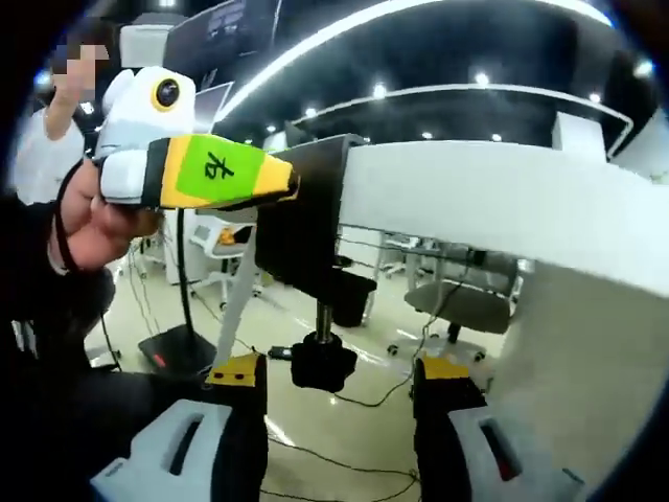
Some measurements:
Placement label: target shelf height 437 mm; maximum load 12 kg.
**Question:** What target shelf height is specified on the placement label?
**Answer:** 437 mm

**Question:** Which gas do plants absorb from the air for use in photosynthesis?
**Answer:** Plants absorb carbon dioxide for use in photosynthesis.

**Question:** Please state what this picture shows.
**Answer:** The picture shows a wide-angle view of an office-like room, with gripper jaws at the bottom, a hand holding a white device with a green label, and a black clamp-like fixture at the end of a white surface.

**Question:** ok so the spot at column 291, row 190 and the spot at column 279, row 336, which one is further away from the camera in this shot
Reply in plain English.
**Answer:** The spot at column 279, row 336 lies farther out.

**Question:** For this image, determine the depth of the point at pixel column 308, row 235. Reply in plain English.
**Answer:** It's 7.1 centimetres away.

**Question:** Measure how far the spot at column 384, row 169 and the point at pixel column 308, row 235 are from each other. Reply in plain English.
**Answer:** Close to 3.2 centimetres.

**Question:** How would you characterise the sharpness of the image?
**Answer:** The image is somewhat soft and slightly blurred.

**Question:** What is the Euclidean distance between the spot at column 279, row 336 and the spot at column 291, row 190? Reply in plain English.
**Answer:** It comes to 129.2 centimetres.

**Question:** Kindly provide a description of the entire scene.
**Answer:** Two gripper jaws with yellow tips extend from the bottom of the view towards a black fixture with a knob at the end of a white surface. On the left, a hand holds a white device with a yellow and green section, and a person in a light top is visible behind it. Office chairs, cables on a pale floor and bright ceiling lights fill the background.

